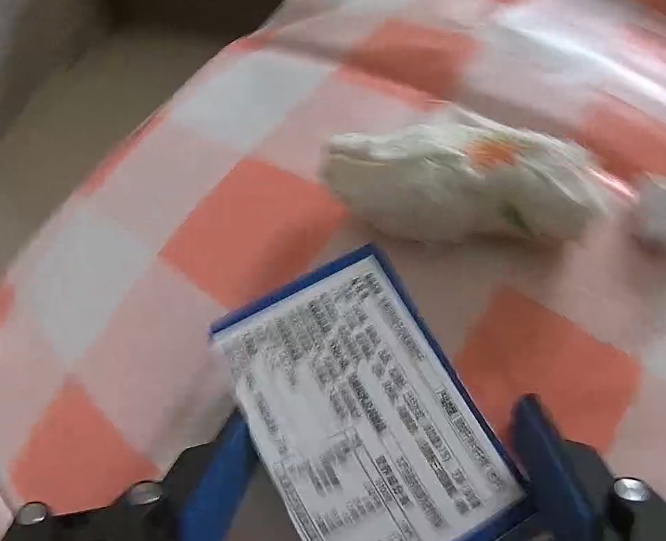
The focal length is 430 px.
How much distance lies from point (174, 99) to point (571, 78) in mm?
196

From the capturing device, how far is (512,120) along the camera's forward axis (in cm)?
15.5

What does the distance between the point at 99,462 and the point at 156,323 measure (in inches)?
2.12

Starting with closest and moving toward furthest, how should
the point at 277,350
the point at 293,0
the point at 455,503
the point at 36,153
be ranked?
the point at 455,503 → the point at 277,350 → the point at 293,0 → the point at 36,153

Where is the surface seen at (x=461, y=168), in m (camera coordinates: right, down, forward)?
(0.036, -0.030, 0.116)

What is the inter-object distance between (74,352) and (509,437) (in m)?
0.155

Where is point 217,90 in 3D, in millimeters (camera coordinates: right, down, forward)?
(-60, -91, 199)

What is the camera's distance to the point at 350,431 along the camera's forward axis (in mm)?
96

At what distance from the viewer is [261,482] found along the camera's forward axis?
0.367ft

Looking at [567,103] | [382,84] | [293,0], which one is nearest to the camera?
[567,103]

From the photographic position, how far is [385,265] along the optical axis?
0.117 meters

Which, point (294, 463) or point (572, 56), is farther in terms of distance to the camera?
point (572, 56)

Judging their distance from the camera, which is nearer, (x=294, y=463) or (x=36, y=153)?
(x=294, y=463)

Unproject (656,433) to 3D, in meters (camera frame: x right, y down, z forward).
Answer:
(0.097, 0.049, 0.096)

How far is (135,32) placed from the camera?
34.46 inches

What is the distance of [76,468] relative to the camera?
121 millimetres

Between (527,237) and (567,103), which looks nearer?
(527,237)

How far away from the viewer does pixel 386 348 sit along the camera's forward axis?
4.13 inches

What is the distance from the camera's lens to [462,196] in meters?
0.115

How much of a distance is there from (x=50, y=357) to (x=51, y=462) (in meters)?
0.042

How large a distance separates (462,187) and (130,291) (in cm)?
12.3

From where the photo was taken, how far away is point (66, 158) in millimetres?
691

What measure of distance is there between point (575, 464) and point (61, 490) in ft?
0.537
